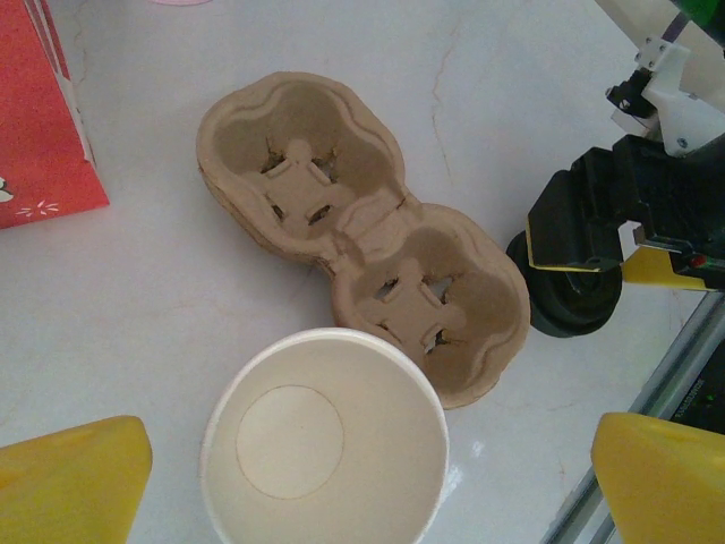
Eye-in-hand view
I'm trying to figure out if the surface at (472, 473) or the surface at (438, 18) is closer to the camera. Which?

The surface at (472, 473)

Is distance camera to the cardboard carrier @ (363, 255) smaller than 10 cm?

No

Please estimate how far the empty paper cup @ (325, 436) lies from the cardboard carrier @ (363, 255). No need to be exact.

About 11 cm

Roughly how far is the surface at (50, 227) from the surface at (562, 94) in the actual scene? No need to be exact.

About 43 cm

whats closer to the camera the surface at (50, 227) or the surface at (562, 94)

The surface at (50, 227)

When you look at this picture and think about how far things are from the camera, which would you say is nearer, the surface at (279, 134) or the surface at (195, 440)?

The surface at (195, 440)

What distance separates the surface at (279, 134) from the surface at (195, 440)? No need to be exact.

About 18 cm

How far does the camera sit from the empty paper cup @ (325, 436)? No need to be exact.

About 26 cm

